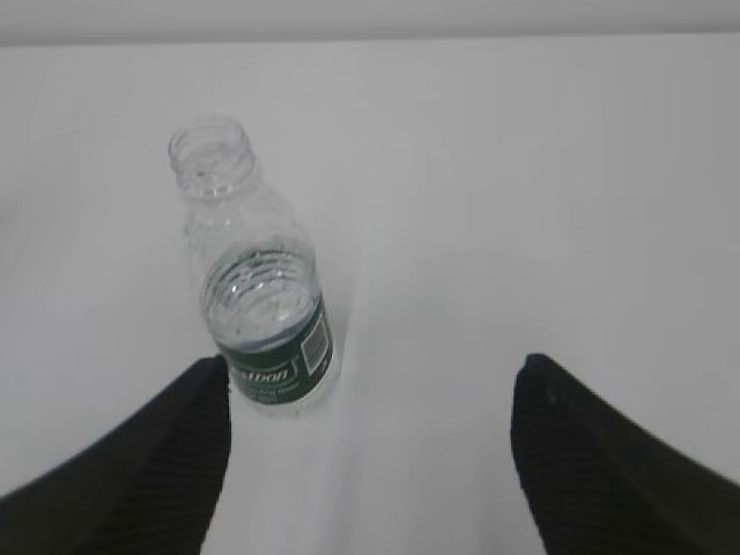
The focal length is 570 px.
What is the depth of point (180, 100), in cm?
53.8
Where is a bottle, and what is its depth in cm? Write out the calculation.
Position in the image: (250, 251)
Edge pixels: (193, 279), (314, 251)
Apparent span = √((314 - 193)² + (279 - 251)²) = 124 px
Actual span ≈ 5.5 cm
Depth = focal length · actual span / apparent span = 570 · 5.5 / 124 = 25.3 cm
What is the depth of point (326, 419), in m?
0.326
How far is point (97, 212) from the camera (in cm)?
45.0
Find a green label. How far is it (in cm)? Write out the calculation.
Position in the image: (273, 376)
Edge pixels: (236, 381), (332, 340)
Apparent span = √((332 - 236)² + (381 - 340)²) = 104 px
Actual span ≈ 5.4 cm
Depth = focal length · actual span / apparent span = 570 · 5.4 / 104 = 29.6 cm
